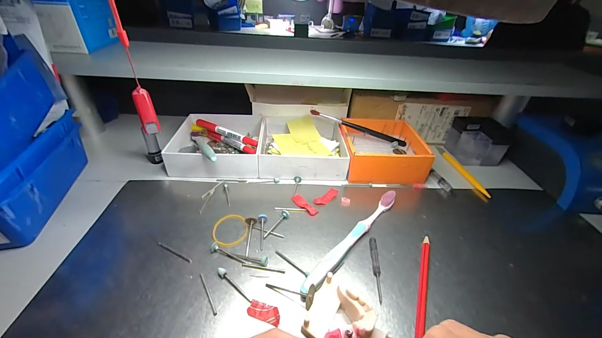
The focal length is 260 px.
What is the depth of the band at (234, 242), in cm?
29.5
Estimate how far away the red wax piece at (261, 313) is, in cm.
22.4
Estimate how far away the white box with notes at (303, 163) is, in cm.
42.7
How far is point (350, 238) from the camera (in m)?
0.282
